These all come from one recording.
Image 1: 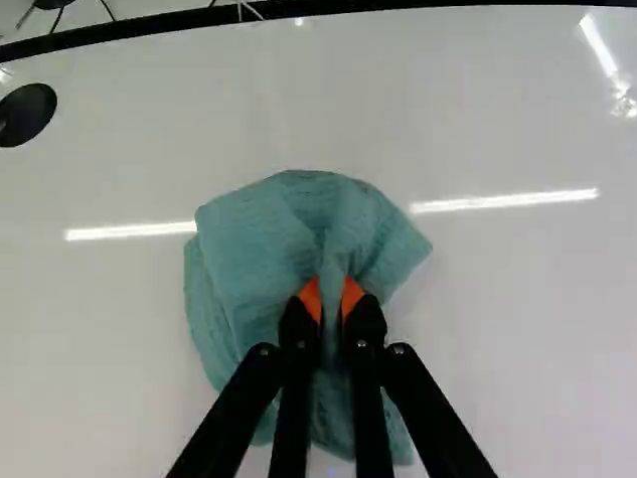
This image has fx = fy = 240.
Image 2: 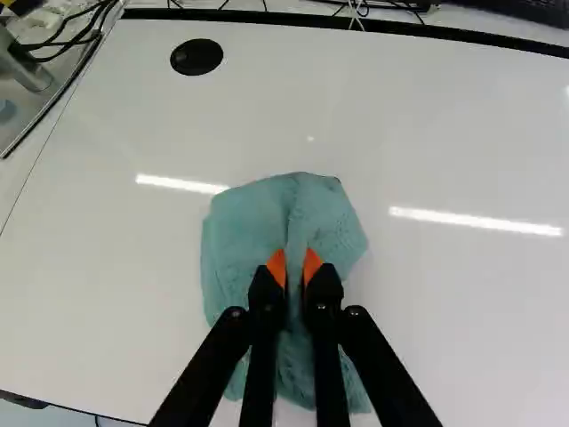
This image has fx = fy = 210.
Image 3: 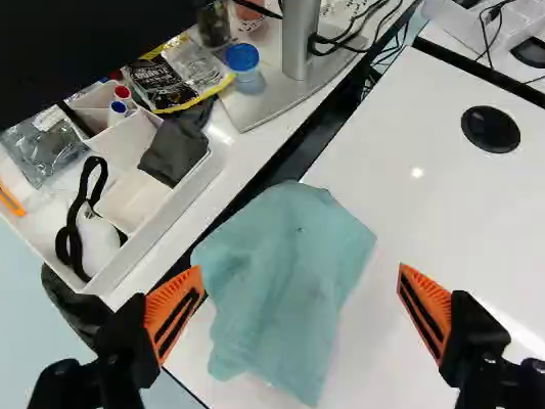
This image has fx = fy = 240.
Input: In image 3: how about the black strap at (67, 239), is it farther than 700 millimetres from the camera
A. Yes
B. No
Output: B
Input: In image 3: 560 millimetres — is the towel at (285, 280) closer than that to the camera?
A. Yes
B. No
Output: A
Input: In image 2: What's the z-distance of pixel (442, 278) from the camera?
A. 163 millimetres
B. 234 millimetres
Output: B
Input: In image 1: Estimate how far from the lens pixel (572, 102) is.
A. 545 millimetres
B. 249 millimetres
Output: B
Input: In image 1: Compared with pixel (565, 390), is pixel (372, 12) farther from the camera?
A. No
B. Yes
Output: B
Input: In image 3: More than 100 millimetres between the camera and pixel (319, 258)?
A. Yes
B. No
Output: A
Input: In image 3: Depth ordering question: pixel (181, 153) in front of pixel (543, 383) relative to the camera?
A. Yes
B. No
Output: B
